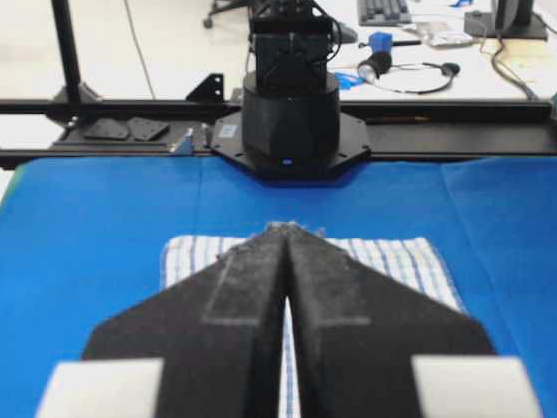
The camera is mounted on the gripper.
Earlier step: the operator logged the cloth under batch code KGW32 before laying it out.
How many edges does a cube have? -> Twelve
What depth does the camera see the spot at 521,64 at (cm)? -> 116.4 centimeters
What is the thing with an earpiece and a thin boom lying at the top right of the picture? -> It is a headset with a microphone.
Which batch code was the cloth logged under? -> KGW32
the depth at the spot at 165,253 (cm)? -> 61.4 centimeters
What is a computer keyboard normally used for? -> Typing
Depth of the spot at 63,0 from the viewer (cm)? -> 82.1 centimeters
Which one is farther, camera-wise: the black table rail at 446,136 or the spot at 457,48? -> The spot at 457,48
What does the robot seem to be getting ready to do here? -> It seems to be about to handle or fold the cloth laid out on the table.
